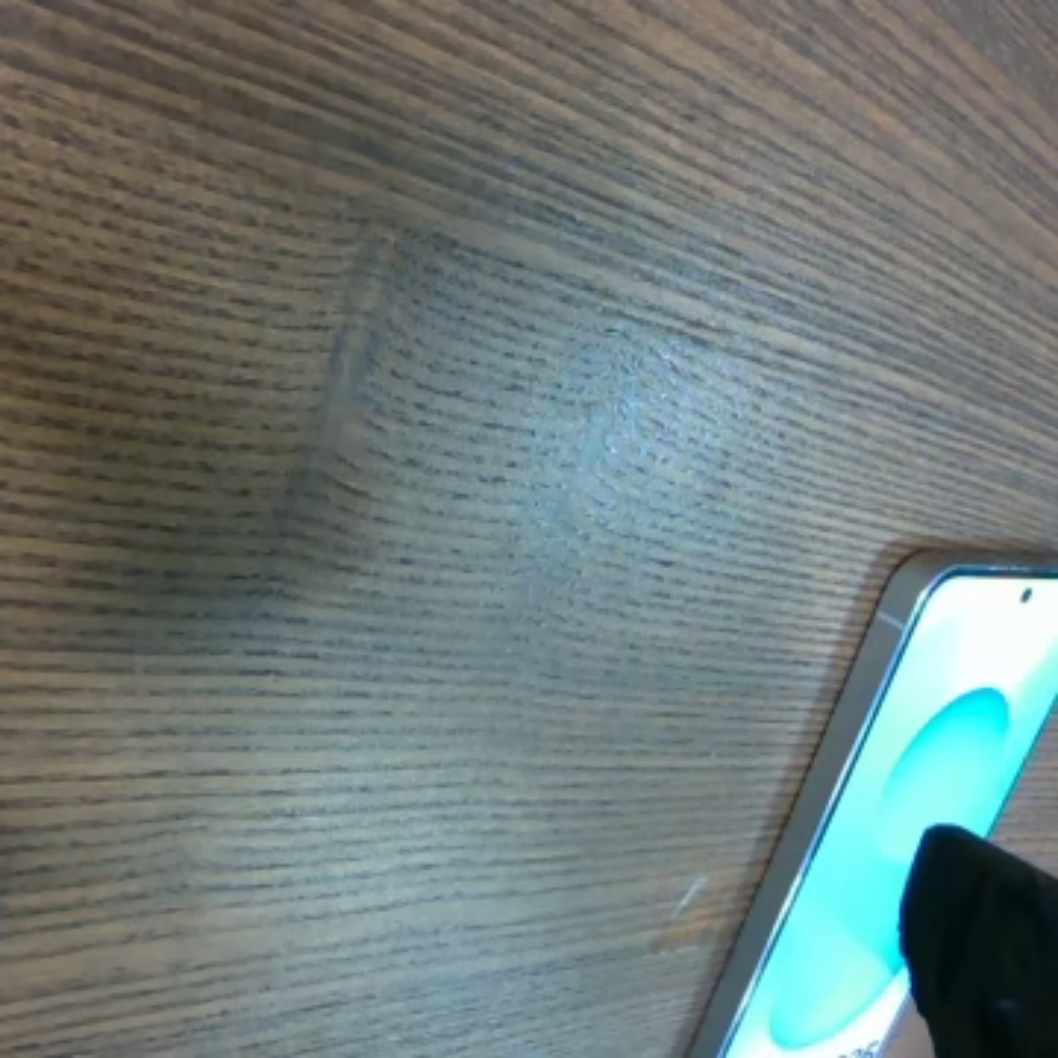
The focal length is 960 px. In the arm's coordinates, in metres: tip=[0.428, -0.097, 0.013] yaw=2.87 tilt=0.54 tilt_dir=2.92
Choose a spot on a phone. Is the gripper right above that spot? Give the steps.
Phone: at (983, 621)
Going straight down, the gripper lands at: (336, 724)
Gap right in the picture ≈ 0.129 m
Gap up in the picture ≈ -0.019 m (as if seen from straight overhead; perspective puts the point's pixel above the landing spot)
Picture right, in the arm's axes = (cos(yaw), sin(yaw)) = (cos(2.87), sin(2.87)) = (-0.963, 0.268)
Picture up, in the arm's axes = (-sin(yaw), cos(yaw)) = (-0.268, -0.963)
Move = gap right · picture right + gap up · picture up = 0.129 · (-0.963, 0.268) + (-0.019) · (-0.268, -0.963) = (-0.119, 0.053) m
New position = tip + move = (0.428, -0.097) + (-0.119, 0.053) = (0.309, -0.044) m
Distance to move = √((-0.119)² + 0.053²) = 0.130 m
Lined up (within 0.02 m)? 0.130 ≥ 0.02, so no
